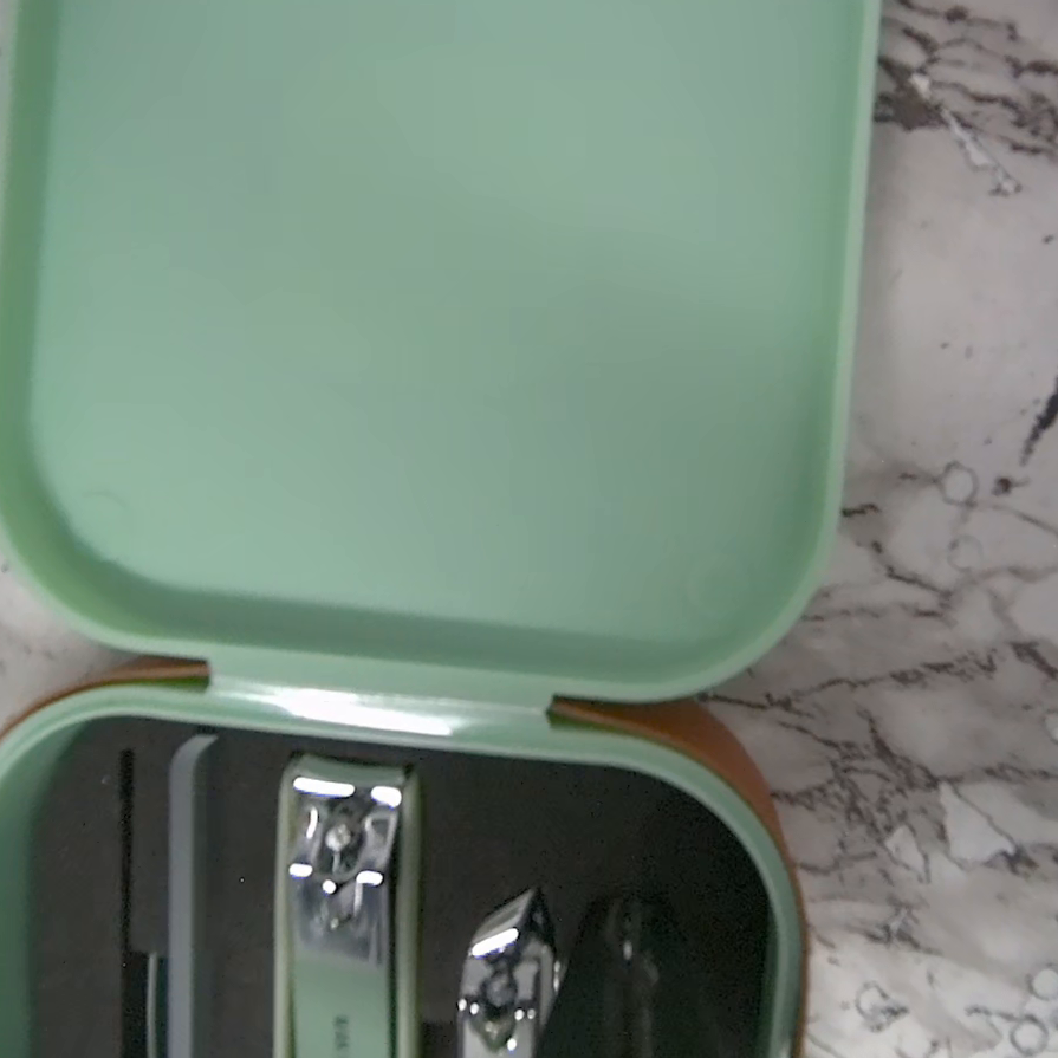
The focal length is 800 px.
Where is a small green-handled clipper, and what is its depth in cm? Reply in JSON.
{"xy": [349, 807], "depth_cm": 10.0}
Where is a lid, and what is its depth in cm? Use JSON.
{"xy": [428, 202], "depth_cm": 9.4}
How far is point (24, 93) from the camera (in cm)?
9.3
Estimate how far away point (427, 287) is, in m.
0.095
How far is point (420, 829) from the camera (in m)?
0.103
